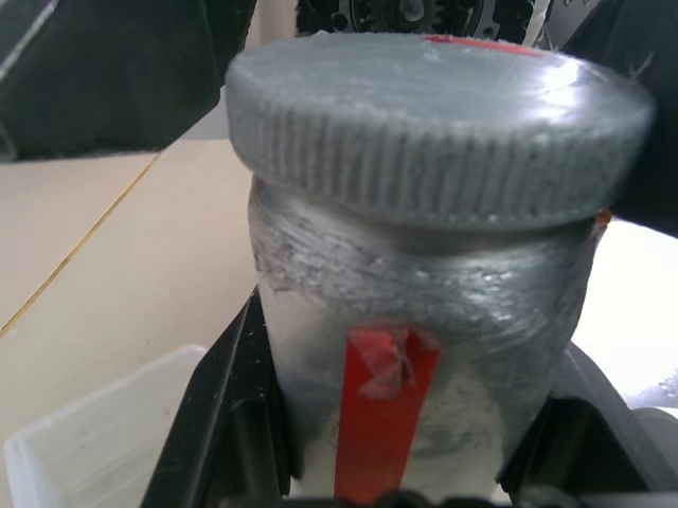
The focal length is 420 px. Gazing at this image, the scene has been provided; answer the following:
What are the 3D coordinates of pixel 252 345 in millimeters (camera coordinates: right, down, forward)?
(-14, 14, 67)

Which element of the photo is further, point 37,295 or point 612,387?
point 37,295

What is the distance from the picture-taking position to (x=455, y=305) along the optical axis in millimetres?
54

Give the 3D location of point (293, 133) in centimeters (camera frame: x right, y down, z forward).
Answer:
(-0.6, -1.5, 5.1)

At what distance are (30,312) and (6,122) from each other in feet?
1.06

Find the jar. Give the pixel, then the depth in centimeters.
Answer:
[424, 350], 5.5 centimeters

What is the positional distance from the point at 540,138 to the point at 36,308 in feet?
1.21

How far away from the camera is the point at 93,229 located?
409 millimetres

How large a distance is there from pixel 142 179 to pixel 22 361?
28.4cm

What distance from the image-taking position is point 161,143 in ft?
0.24

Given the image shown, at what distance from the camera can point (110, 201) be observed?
45.4cm

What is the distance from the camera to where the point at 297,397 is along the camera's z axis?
0.06m

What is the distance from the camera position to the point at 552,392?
0.204ft

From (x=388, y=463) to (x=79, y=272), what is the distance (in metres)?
0.37

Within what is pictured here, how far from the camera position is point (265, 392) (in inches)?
2.38

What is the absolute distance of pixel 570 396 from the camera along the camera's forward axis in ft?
0.20
